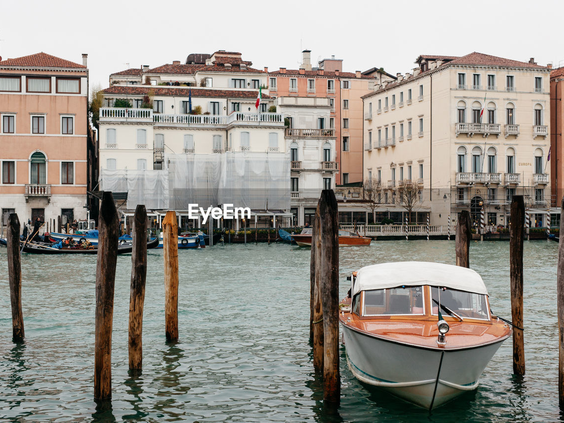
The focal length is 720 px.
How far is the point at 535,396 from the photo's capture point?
916 centimetres

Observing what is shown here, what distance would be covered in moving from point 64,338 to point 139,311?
3541mm

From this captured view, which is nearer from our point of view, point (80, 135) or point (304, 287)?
point (304, 287)

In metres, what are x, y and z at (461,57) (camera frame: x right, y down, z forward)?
(13.09, -11.24, 52.79)

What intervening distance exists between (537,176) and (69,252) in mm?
35002

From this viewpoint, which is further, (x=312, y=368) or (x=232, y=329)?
(x=232, y=329)

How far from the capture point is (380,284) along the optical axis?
919 centimetres

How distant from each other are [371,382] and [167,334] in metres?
4.43

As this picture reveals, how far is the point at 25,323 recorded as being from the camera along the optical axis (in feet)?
45.7

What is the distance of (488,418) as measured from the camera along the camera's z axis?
838cm

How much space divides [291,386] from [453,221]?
43544 millimetres

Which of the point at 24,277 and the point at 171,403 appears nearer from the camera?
the point at 171,403

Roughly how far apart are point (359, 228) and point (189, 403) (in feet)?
135

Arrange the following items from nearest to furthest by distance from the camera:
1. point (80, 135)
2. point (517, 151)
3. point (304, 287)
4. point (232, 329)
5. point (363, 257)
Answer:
point (232, 329)
point (304, 287)
point (363, 257)
point (80, 135)
point (517, 151)

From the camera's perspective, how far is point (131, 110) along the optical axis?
4635cm

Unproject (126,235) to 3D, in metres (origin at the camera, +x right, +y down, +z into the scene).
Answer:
(-8.25, 1.27, 38.04)

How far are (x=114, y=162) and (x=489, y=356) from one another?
132ft

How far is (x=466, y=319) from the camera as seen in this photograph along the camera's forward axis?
8.79m

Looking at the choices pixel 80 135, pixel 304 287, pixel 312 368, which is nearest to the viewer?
pixel 312 368

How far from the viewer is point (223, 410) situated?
8520 mm

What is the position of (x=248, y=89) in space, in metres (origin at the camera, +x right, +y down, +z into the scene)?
(-2.43, -8.92, 52.46)

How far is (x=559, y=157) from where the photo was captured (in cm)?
5434

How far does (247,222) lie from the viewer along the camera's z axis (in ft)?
160
